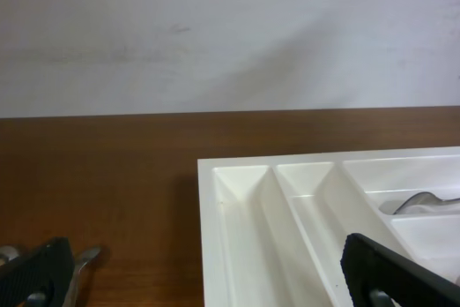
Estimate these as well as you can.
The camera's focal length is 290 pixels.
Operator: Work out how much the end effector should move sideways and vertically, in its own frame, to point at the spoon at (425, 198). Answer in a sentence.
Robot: The alignment correction needed for the spoon at (425, 198) in the gripper's own frame is 27.3 centimetres right and 14.2 centimetres down.
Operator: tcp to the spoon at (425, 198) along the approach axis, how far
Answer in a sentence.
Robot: Only counting the approach direction, the spoon at (425, 198) is forward of the fingertip plane by 22.5 centimetres.
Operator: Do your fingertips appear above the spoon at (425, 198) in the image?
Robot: No.
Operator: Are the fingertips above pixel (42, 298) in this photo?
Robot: Yes.
